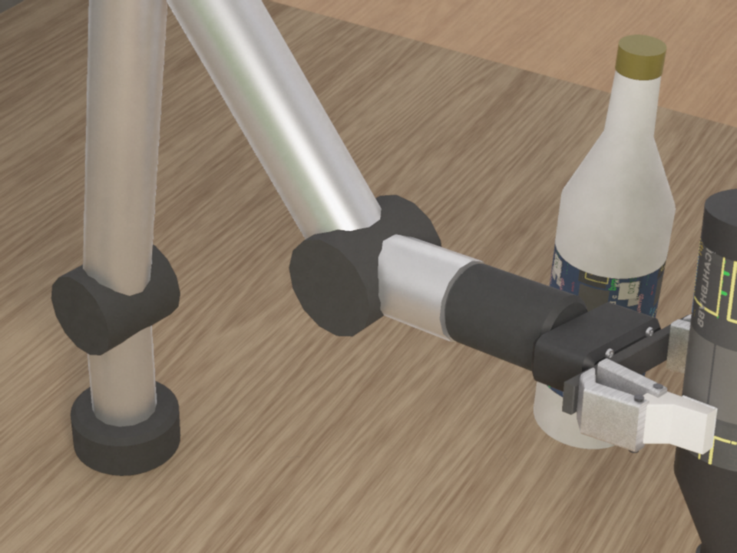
the bottle near (614, 216) ↔ the spot at (682, 101) distance: 209.0 centimetres
point-to-point distance the spot at (116, 428)–the spot at (146, 405): 2.6 centimetres
Euclidean distance the spot at (36, 97) to the spot at (132, 106): 64.6 centimetres
depth reading for the bottle near (614, 216): 94.8 centimetres
measured distance the spot at (100, 437) to the spot at (721, 226): 52.7 centimetres
depth of the spot at (721, 226): 60.5 centimetres
farther from viewpoint the spot at (146, 405) vs the spot at (132, 106): The spot at (146, 405)
